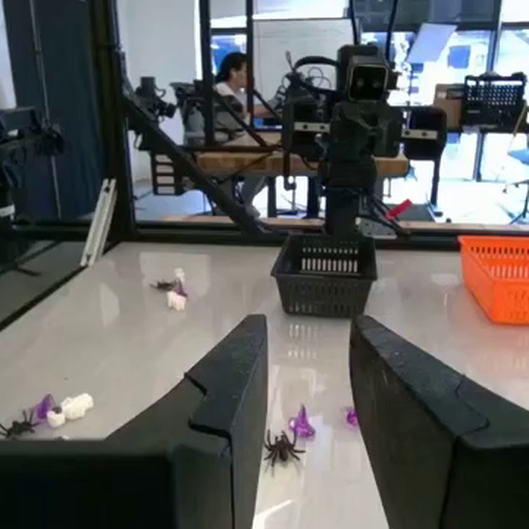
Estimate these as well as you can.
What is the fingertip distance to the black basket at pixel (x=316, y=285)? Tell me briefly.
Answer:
Around 40.4 cm to the black basket at pixel (x=316, y=285).
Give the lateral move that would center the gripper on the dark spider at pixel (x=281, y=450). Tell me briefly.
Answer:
Probably 0.7 cm left.
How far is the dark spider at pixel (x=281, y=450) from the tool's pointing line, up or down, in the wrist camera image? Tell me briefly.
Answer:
17.4 cm down in the tool frame.
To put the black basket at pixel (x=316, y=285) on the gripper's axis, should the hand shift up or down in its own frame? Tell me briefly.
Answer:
Shift down.
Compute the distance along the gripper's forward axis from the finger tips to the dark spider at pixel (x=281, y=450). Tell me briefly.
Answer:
The dark spider at pixel (x=281, y=450): 16.1 cm.
